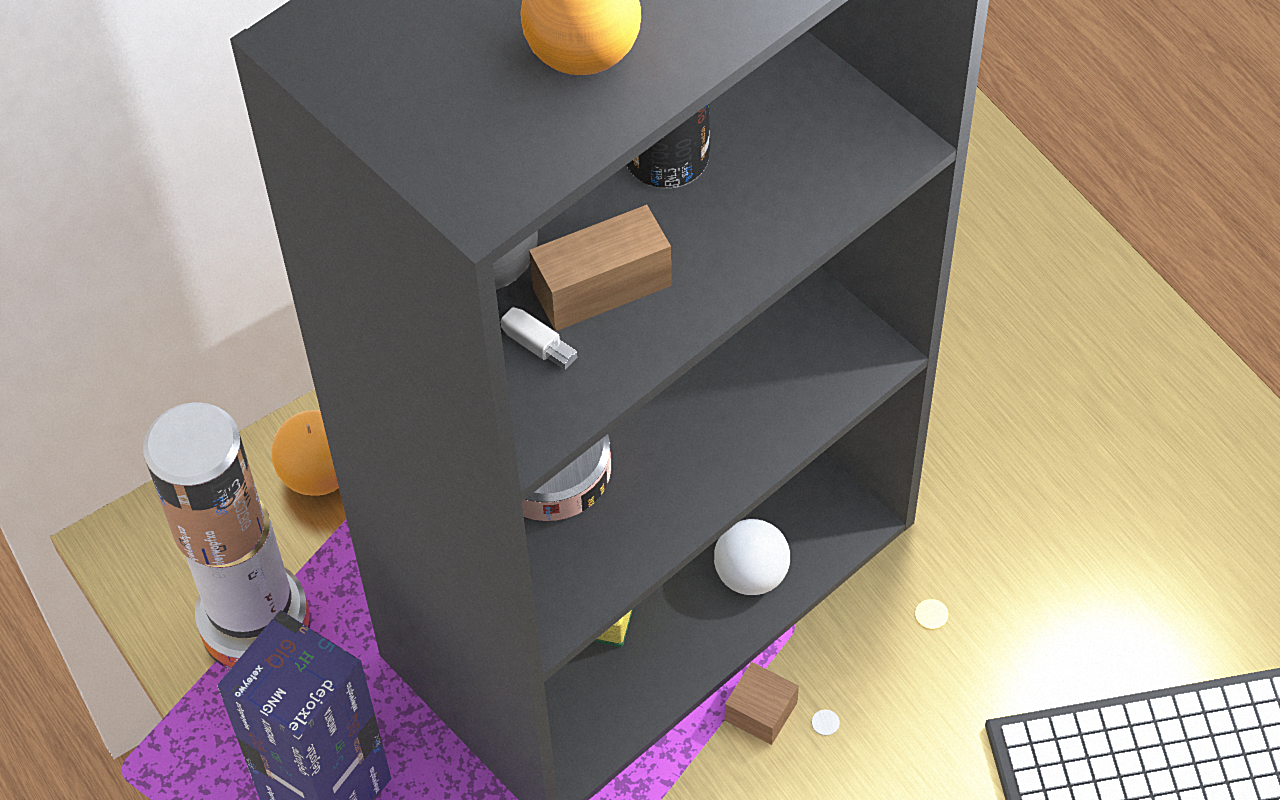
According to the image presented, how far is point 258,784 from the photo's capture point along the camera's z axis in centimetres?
185.2

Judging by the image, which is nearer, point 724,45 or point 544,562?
point 724,45

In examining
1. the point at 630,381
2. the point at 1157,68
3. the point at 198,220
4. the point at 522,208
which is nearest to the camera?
the point at 522,208

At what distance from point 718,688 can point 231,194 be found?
0.639 m

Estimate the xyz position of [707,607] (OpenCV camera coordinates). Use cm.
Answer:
(5.2, 16.0, 195.4)

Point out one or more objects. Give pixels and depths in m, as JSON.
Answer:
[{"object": "block", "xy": [601, 267], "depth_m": 1.492}, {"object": "box", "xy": [304, 717], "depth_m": 1.703}]

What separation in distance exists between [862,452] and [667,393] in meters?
0.251

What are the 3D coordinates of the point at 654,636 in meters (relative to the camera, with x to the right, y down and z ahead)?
(0.011, 0.181, 1.941)

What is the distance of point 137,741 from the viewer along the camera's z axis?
9.233 ft

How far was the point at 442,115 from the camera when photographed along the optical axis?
1.303m

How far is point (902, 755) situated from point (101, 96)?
814mm

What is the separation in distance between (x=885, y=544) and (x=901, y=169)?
0.484 meters

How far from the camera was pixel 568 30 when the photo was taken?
127.2 cm

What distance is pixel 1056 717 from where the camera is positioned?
6.206 ft

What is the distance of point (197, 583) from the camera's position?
1.866 meters

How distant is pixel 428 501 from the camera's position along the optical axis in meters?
1.579

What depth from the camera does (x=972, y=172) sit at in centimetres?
218.4

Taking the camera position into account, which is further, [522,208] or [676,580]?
[676,580]
